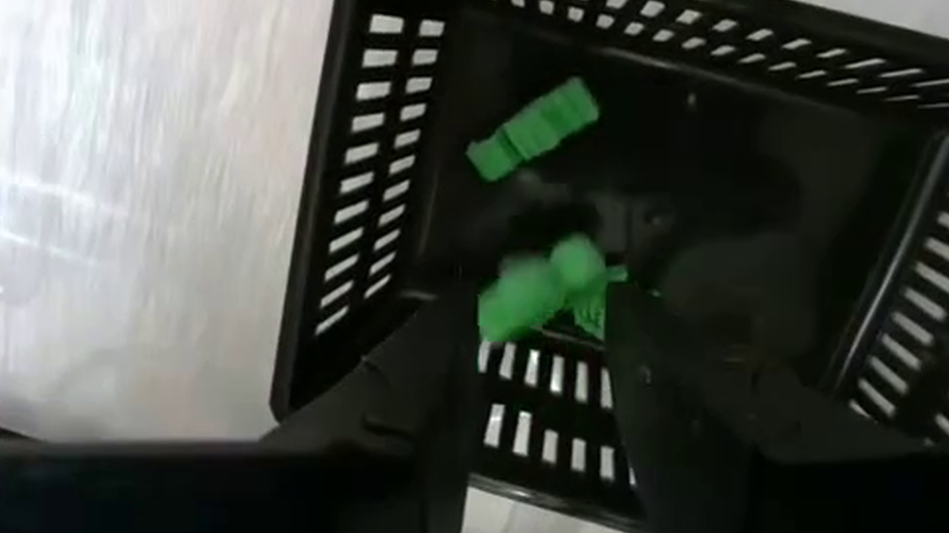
the black basket at pixel column 377, row 133 separation from fingertips (mm): 59
